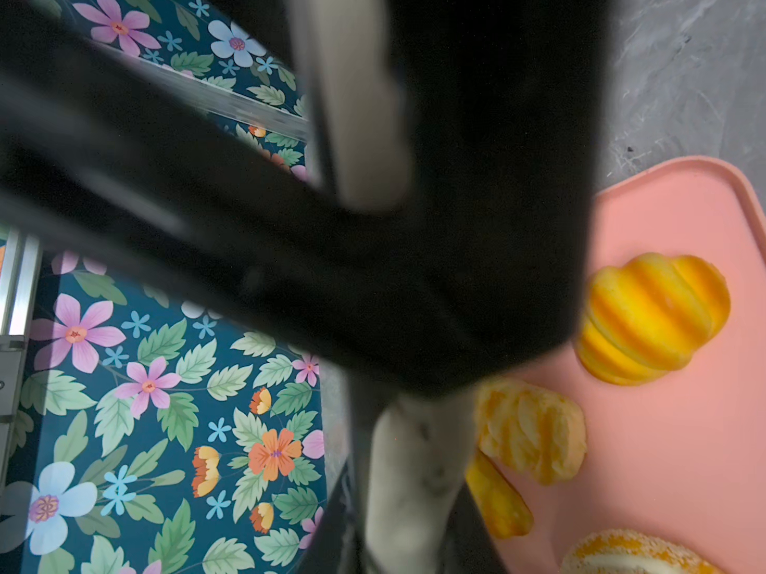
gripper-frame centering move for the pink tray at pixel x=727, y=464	18.7 cm right, 9.6 cm down.
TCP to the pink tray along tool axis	6.6 cm.
